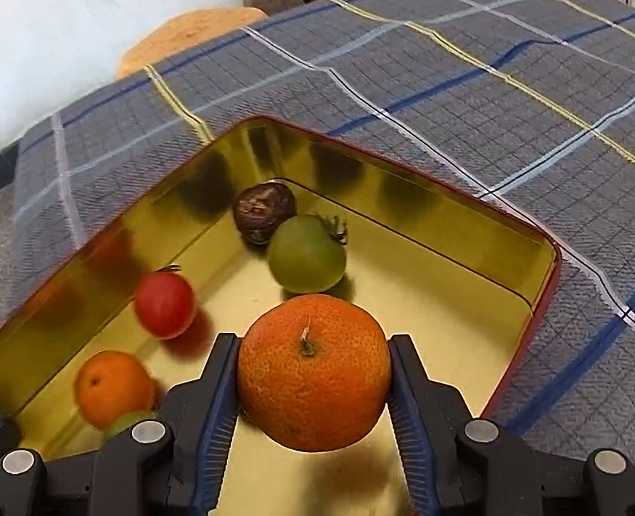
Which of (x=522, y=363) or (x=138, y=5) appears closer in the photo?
(x=522, y=363)

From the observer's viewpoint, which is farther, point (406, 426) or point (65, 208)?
point (65, 208)

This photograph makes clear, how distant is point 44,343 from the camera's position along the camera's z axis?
19.1cm

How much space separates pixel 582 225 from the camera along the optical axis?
0.214m

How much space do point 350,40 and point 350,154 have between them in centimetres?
22.1

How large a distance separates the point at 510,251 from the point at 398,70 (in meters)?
0.211

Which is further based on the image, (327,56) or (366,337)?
(327,56)

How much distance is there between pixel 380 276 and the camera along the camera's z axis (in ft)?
0.710

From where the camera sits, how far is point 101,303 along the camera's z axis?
0.697ft

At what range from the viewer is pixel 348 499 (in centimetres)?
15.7

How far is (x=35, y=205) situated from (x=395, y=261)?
265mm

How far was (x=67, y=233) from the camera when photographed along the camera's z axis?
0.866 ft

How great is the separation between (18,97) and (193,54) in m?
1.351

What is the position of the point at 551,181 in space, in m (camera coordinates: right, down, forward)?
(0.139, -0.044, 0.237)

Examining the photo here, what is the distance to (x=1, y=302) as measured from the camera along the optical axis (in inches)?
42.87

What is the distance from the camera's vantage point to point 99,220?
10.59 inches

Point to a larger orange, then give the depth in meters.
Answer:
(313, 379), 0.098 meters

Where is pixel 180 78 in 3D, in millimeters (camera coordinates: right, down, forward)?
(-128, -166, 379)
